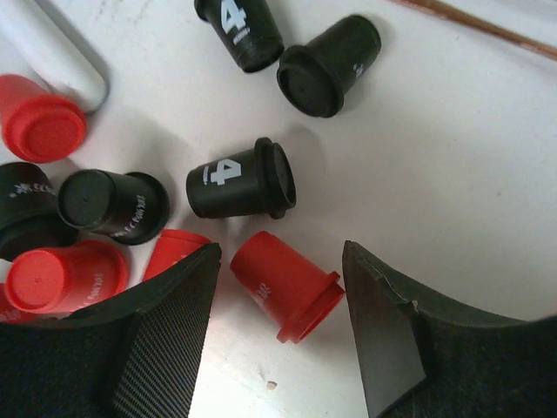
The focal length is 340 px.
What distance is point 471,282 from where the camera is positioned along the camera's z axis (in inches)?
6.11

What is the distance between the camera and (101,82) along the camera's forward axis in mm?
181

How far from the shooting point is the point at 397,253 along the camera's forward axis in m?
0.16

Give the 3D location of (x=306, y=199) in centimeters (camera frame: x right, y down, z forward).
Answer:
(1.3, -0.5, 16.8)

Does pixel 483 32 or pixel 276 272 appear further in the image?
pixel 483 32

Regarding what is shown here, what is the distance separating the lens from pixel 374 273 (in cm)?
10.5

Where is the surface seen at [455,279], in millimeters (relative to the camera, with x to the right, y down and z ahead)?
(80, 32, 156)

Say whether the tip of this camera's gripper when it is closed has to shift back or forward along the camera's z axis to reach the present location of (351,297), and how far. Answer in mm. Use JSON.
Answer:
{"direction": "back", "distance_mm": 18}

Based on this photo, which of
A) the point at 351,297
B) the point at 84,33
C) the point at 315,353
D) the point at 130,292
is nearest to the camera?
the point at 130,292

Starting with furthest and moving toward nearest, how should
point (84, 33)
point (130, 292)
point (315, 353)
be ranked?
point (84, 33), point (315, 353), point (130, 292)

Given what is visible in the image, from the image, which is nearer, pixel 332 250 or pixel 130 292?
pixel 130 292

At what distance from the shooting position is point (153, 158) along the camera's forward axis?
7.01 inches

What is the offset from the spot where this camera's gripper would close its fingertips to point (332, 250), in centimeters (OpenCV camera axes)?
(3.0, 0.1, 1.4)

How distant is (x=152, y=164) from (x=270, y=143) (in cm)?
7.0

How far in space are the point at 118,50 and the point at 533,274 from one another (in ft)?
0.78

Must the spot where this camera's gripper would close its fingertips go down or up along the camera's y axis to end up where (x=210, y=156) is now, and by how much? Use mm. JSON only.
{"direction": "up", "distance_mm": 46}

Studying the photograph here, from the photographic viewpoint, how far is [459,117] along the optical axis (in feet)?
0.54

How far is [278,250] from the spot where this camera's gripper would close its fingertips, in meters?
0.007

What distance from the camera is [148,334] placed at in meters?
0.07

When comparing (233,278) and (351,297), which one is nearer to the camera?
(351,297)

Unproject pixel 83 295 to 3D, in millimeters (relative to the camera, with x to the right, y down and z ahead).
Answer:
(-83, 35, 142)

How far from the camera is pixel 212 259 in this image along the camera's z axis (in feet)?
0.46

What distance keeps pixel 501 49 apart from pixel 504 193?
7.3cm

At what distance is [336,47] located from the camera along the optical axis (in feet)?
0.48

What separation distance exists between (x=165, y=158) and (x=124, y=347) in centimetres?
12.9

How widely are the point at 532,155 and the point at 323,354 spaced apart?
0.14 m

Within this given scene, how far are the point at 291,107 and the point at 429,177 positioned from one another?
0.08m
